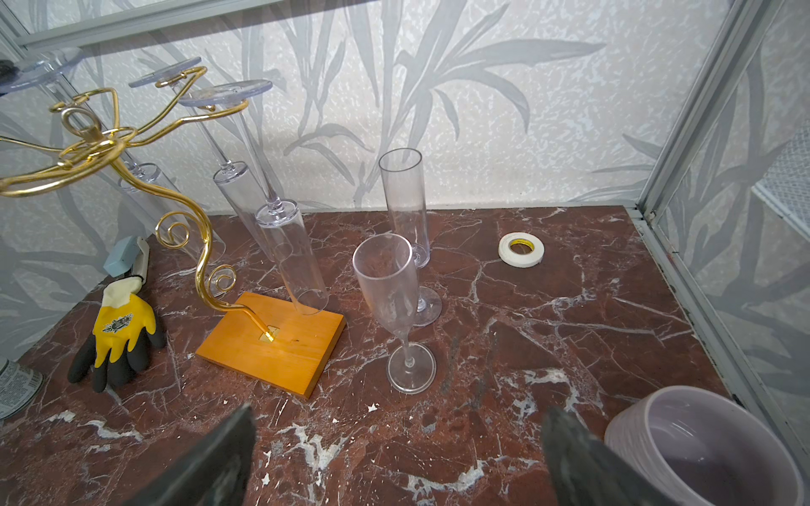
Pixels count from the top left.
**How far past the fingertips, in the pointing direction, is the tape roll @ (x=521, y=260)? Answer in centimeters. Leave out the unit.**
36.6

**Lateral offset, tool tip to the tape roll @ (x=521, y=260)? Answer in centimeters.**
21.0 right

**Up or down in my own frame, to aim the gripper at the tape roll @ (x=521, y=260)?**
down

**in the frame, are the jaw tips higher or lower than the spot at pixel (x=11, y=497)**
higher

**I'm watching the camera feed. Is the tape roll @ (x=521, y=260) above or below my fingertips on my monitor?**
above

